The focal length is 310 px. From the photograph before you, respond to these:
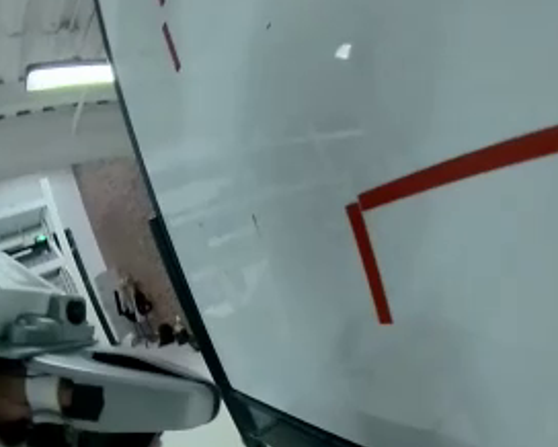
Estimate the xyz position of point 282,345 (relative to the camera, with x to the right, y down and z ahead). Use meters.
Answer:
(0.002, 0.125, 0.301)

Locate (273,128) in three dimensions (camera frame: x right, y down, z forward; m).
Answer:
(-0.004, -0.070, 0.233)

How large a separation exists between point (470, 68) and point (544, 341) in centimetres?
13.0

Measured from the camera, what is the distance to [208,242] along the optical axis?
37.8 cm

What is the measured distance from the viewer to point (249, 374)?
0.396 m

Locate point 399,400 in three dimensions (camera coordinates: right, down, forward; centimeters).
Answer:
(8.8, 12.6, 18.8)

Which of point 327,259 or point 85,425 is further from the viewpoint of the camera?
point 327,259

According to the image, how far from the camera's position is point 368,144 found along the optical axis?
173 millimetres

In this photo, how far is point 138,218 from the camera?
194.29 inches

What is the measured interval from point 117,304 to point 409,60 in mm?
6734

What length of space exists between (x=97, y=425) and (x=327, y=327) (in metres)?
0.177

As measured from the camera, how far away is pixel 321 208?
8.42 inches

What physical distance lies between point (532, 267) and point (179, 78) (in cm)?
35.2

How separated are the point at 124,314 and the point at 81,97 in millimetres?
4443

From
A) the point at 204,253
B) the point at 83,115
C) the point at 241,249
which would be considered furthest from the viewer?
the point at 83,115

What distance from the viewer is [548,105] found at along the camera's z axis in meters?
0.099

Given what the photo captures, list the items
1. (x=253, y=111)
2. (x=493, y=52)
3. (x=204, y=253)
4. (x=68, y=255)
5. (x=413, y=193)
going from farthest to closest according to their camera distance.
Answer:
(x=68, y=255) > (x=204, y=253) > (x=253, y=111) > (x=413, y=193) > (x=493, y=52)

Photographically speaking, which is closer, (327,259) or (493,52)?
(493,52)

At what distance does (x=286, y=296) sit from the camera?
0.897 ft

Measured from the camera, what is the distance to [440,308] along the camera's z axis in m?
0.154

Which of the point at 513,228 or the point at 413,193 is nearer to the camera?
the point at 513,228

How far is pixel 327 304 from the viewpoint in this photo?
0.231 meters

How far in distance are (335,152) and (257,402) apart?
375 mm
